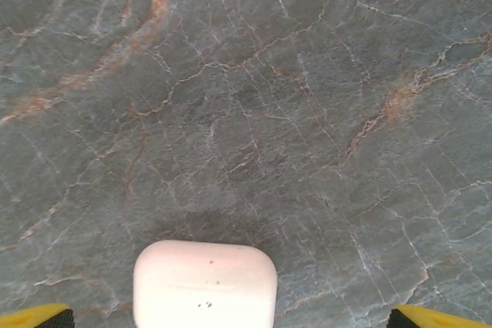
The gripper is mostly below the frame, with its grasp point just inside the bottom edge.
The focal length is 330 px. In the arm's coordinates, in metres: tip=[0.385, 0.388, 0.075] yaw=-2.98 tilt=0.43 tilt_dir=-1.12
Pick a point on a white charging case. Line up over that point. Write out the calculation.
White charging case: at (205, 295)
Spot straight below the gripper: (241, 283)
Error right in the image ≈ -0.015 m
Error up in the image ≈ -0.005 m
Image right, in the arm's axes = (cos(yaw), sin(yaw)) = (cos(-2.98), sin(-2.98)) = (-0.987, -0.161)
Image up, in the arm's axes = (-sin(yaw), cos(yaw)) = (0.161, -0.987)
Move = error right × image right + error up × image up = -0.015 × (-0.987, -0.161) + (-0.005) × (0.161, -0.987) = (0.014, 0.007) m
Goal = tip + move = (0.385, 0.388) + (0.014, 0.007) = (0.399, 0.395) m
Length of the move = √(0.014² + 0.007²) = 0.016 m
Lined up to begin with (within 0.02 m)? 0.016 < 0.02, so yes
